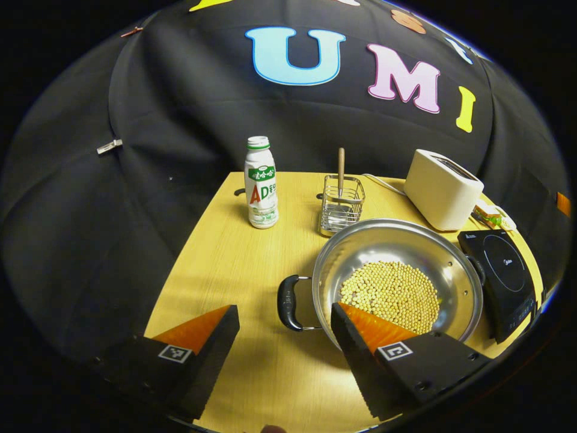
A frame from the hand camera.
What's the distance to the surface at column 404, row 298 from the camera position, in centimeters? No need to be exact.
Looks like 24 cm.
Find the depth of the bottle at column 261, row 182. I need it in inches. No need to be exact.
13 in or so.
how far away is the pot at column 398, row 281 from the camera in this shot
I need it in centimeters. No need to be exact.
Depth: 27 cm.
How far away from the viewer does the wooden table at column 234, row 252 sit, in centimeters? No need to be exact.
The camera is 34 cm from the wooden table at column 234, row 252.
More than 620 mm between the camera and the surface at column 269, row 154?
no
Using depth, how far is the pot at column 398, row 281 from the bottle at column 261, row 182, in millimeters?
Straight line: 299 mm.
